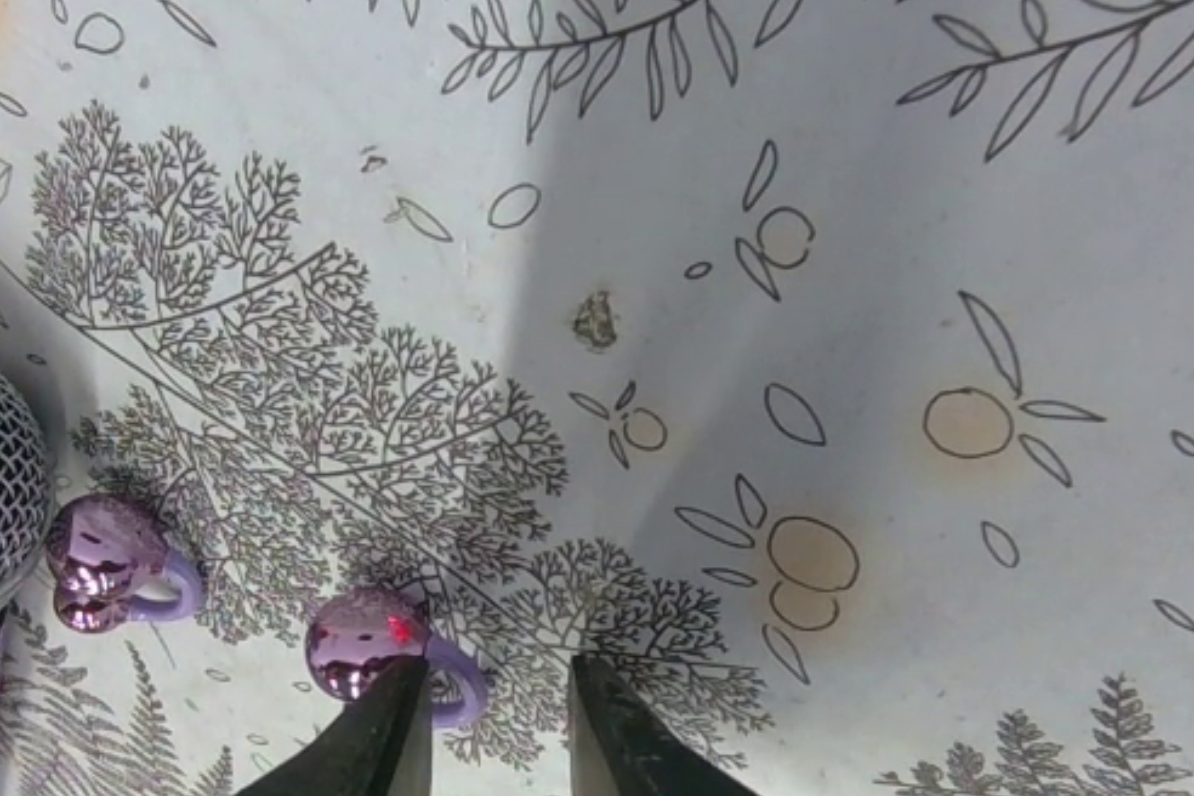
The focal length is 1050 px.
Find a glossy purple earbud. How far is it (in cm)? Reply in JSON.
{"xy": [112, 556], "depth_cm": 17.1}
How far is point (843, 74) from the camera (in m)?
0.094
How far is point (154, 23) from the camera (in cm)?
12.6
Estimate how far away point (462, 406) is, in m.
0.136
